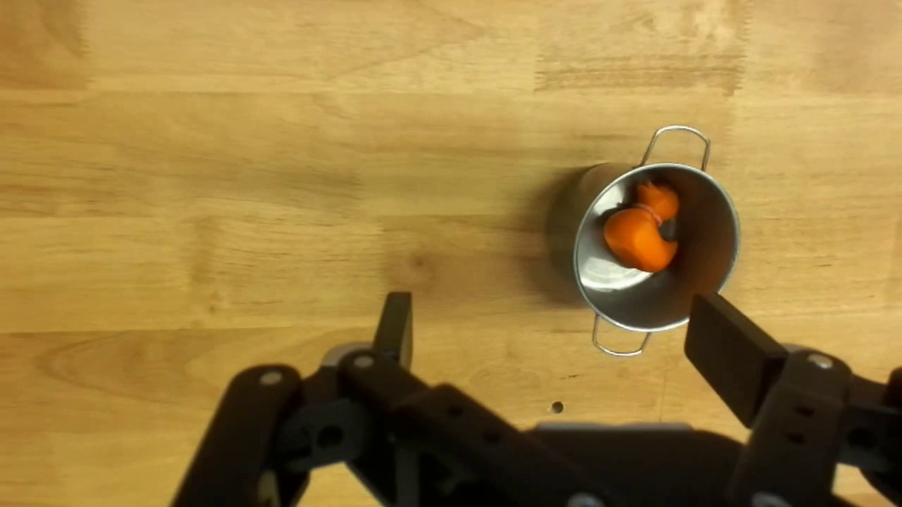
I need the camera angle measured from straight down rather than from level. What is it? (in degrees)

14°

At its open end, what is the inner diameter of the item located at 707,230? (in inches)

4 in

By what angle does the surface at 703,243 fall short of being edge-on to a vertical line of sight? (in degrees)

4°

